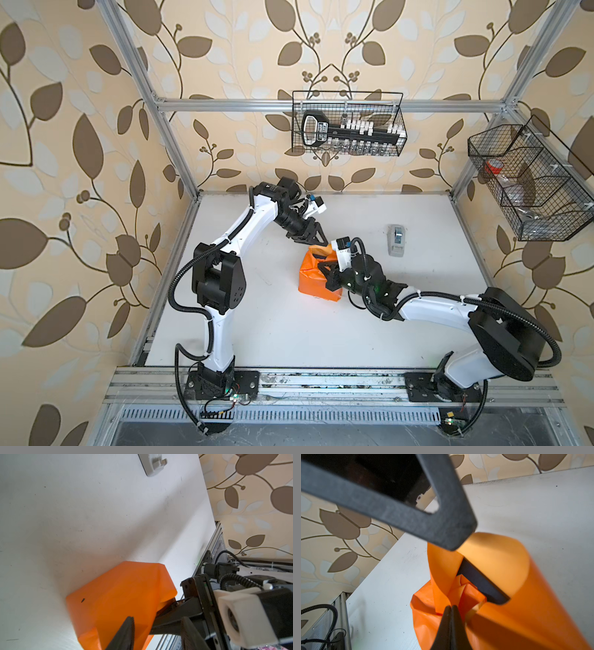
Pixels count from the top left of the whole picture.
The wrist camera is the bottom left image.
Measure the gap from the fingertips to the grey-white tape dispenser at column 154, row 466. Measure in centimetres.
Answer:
32.3 cm
